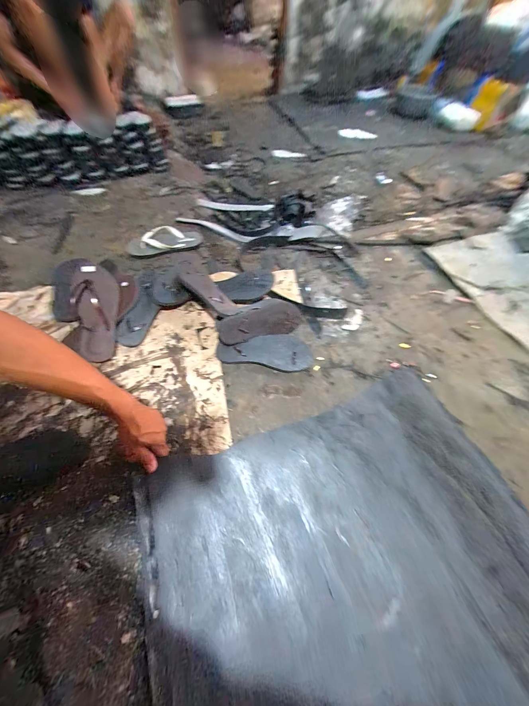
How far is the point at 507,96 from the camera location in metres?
1.267

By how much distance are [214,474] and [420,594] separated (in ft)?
1.345

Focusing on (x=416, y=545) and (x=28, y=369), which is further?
(x=416, y=545)

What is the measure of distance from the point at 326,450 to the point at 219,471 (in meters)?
0.233

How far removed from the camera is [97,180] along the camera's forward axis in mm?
1088

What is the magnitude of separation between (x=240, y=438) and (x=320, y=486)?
19.3 cm

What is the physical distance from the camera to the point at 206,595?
37.8 centimetres

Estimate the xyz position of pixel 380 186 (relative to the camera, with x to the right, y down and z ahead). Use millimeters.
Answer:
(614, -882, 1214)

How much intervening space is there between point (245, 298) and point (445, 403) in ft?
1.965

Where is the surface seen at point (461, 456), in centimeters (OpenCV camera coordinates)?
(43.4, 22.8, 50.7)

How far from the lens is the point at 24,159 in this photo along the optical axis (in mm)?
980

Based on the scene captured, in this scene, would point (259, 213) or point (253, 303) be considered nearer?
point (253, 303)

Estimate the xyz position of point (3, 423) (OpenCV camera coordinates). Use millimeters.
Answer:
(-574, 154, 505)

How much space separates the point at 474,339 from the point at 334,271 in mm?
475

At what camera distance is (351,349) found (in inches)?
25.56

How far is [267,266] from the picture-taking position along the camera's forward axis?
2.615 feet

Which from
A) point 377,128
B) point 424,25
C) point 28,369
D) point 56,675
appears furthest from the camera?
point 377,128

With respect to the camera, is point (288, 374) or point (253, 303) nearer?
point (288, 374)

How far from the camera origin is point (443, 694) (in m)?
0.335

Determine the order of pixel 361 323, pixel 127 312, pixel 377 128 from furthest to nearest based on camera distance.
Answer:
pixel 377 128, pixel 361 323, pixel 127 312

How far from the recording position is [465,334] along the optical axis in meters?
0.700

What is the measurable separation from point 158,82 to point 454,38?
6.671ft

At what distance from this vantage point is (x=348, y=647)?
1.170 ft
